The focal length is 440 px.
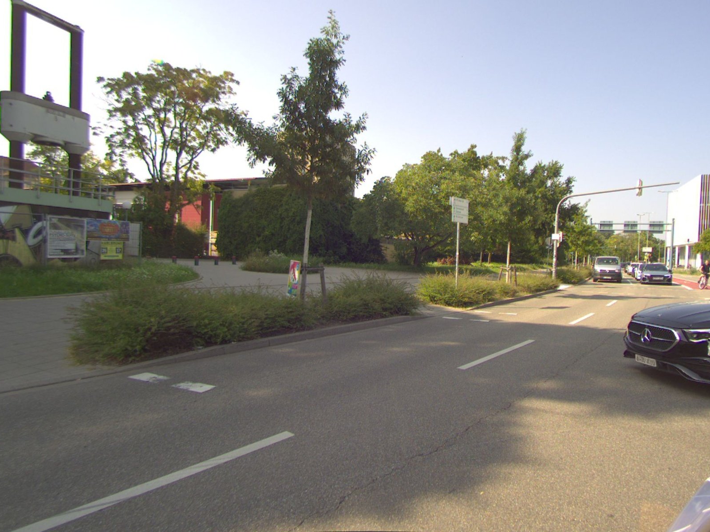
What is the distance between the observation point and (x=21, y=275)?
38.9 feet

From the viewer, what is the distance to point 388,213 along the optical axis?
2736 cm

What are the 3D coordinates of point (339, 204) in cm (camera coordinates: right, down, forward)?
(-129, -508, 3774)

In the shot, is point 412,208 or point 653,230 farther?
point 653,230

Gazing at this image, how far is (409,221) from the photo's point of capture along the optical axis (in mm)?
26840

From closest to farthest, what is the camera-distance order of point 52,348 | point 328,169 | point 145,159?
1. point 52,348
2. point 328,169
3. point 145,159

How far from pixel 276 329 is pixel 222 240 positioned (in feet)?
95.1

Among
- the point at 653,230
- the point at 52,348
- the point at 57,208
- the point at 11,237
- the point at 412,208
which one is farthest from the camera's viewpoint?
the point at 653,230

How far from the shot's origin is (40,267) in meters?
13.0

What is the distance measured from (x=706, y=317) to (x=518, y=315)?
6.89m

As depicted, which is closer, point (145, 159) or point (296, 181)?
point (296, 181)

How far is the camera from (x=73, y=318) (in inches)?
233

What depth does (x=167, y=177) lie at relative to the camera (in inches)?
1727

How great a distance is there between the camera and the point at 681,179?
22.6 meters

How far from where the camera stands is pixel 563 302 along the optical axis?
15.5 meters

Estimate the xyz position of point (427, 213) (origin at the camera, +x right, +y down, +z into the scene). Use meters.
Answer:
(4.67, -3.25, 27.82)

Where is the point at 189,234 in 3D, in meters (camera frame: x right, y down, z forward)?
(-15.53, -2.88, 42.01)

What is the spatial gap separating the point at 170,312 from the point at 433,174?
23750mm

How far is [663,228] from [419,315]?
67951mm

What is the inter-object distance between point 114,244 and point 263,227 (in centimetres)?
1954

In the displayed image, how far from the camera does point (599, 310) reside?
13194mm

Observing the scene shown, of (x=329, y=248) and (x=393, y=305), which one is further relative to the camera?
(x=329, y=248)

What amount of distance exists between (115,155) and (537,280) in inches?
1285
